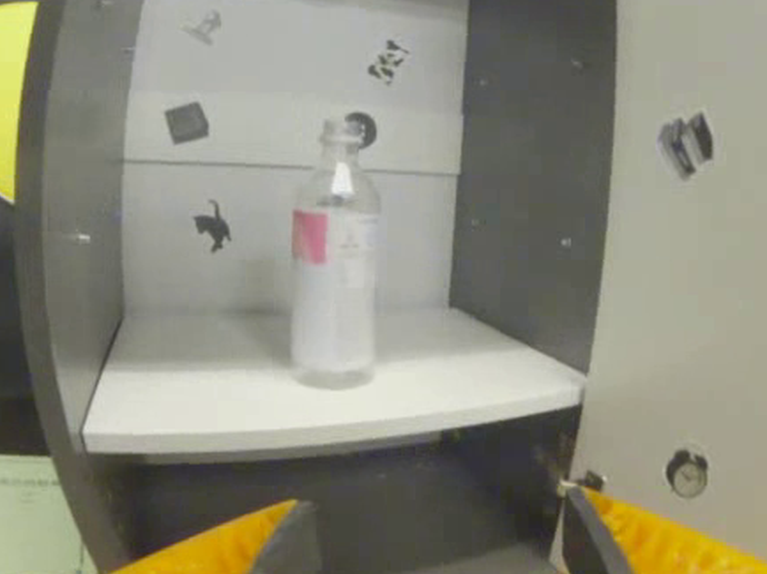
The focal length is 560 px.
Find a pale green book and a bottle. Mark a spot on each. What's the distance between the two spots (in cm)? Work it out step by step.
Pale green book: pixel (39, 541), depth ~ 36.7 cm
Bottle: pixel (338, 202), depth ~ 38.7 cm
Gap across the image ~ 49.7 cm
Depth gap = 38.7 - 36.7 = 2.0 cm
Straight-line distance = sqrt(gap across the image**2 + depth gap**2) = sqrt(49.7**2 + 2.0**2) = 49.7 cm
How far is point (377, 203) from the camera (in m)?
0.406
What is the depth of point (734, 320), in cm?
30.5
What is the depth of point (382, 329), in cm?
54.9
